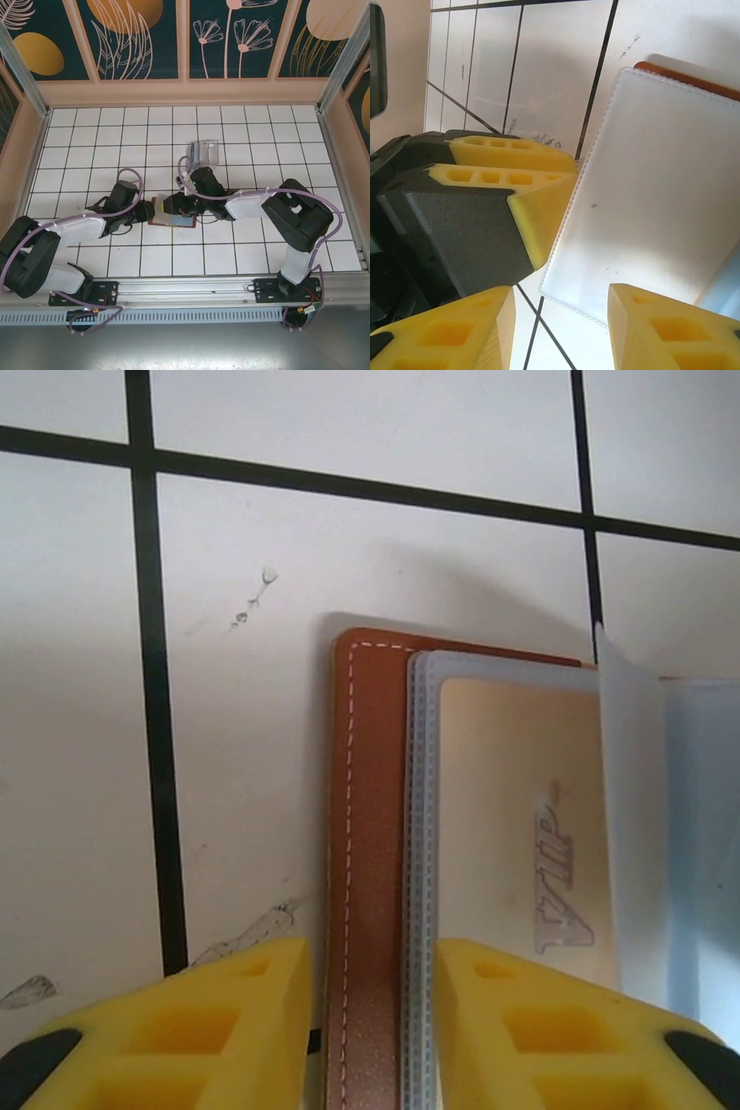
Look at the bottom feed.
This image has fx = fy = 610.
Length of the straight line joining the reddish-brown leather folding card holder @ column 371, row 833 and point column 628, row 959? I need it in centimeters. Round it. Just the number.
6
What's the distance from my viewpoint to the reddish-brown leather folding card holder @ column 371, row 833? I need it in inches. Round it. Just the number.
4
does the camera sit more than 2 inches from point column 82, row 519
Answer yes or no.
Yes
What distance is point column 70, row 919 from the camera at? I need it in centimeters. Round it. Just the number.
9
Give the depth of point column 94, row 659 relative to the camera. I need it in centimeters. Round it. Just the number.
9
